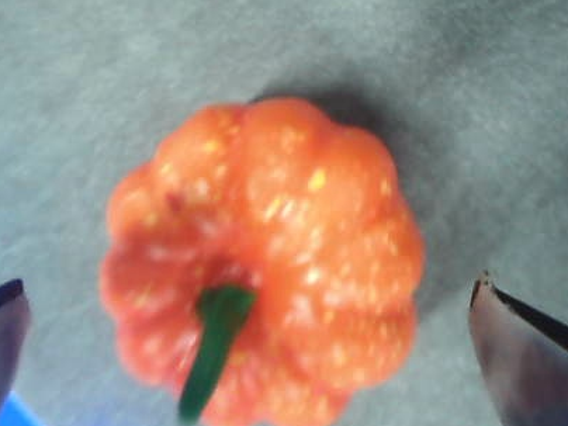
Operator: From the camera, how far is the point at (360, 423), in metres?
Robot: 0.202 m
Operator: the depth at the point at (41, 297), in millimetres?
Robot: 205 mm
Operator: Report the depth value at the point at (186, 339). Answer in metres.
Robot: 0.148 m
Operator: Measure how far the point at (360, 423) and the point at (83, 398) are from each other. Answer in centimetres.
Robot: 9.0 cm
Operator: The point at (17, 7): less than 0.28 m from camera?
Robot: yes
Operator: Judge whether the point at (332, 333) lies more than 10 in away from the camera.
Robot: no
